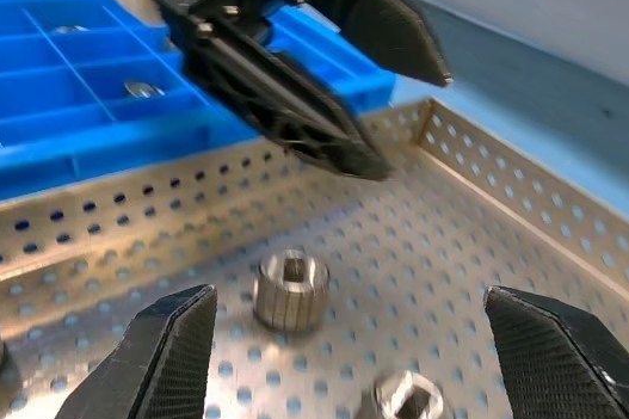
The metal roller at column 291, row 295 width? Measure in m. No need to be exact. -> roughly 0.03 m
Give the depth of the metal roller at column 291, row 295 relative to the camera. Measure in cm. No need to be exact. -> roughly 21 cm
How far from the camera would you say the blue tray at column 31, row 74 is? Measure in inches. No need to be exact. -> roughly 11 in
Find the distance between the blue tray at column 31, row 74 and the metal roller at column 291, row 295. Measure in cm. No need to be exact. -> roughly 22 cm
